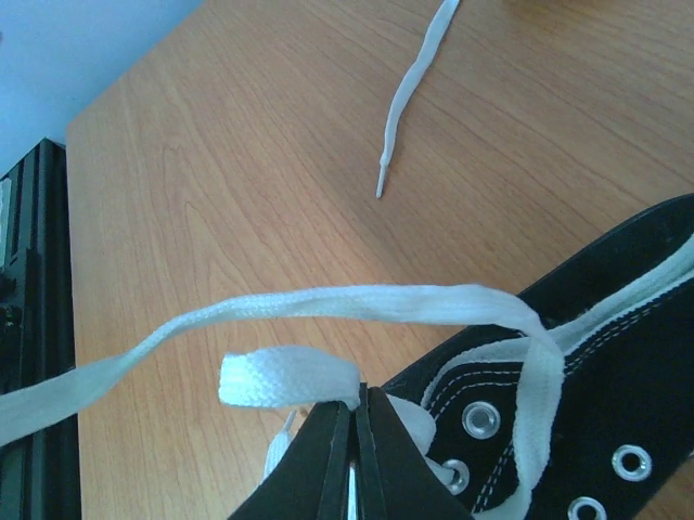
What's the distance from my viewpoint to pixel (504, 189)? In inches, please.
7.8 in
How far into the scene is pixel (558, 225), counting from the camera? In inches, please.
7.0 in
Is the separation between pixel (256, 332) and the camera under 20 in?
Yes
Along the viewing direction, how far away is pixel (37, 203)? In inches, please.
18.1 in
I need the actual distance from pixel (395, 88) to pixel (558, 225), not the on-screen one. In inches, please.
5.4 in
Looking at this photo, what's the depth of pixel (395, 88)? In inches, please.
10.3 in
